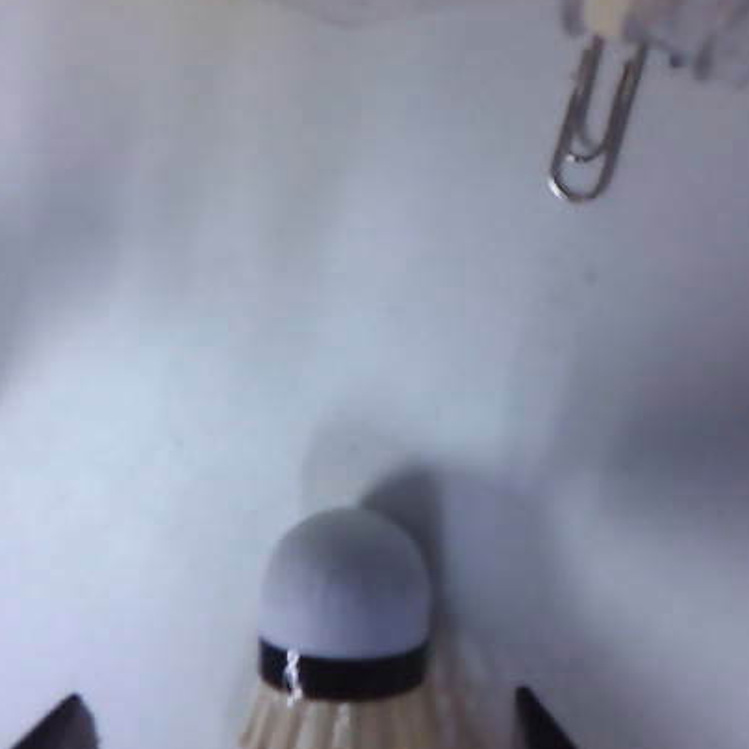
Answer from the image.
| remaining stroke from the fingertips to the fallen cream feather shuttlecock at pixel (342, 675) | 0.020 m |
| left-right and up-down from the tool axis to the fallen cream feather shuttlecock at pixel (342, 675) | 0.002 m to the right, 0.020 m down |
